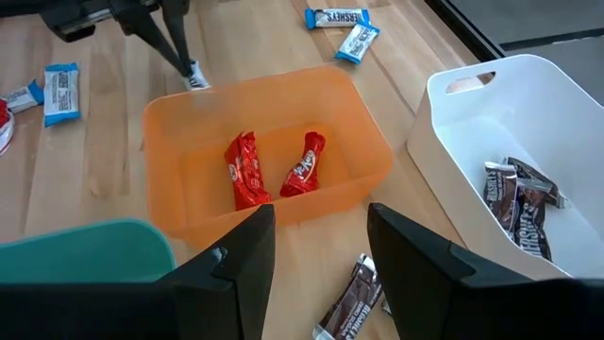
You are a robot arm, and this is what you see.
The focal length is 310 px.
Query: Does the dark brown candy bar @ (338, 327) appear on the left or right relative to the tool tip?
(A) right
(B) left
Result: (A)
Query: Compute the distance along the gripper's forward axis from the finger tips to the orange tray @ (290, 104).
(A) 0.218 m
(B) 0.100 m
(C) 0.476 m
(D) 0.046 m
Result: (A)
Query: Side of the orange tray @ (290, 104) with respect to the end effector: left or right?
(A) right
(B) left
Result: (B)
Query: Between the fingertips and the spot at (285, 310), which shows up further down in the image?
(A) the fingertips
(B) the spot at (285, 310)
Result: (B)
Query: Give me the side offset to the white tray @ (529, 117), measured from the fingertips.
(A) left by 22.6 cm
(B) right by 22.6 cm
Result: (B)
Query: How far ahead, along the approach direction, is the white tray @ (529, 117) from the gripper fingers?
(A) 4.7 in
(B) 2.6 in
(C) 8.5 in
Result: (C)
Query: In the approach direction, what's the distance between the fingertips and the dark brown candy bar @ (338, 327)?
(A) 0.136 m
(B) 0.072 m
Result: (B)
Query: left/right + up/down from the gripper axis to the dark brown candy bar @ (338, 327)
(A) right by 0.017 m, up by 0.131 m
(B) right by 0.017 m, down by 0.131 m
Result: (B)
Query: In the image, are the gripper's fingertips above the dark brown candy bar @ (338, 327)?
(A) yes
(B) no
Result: (A)
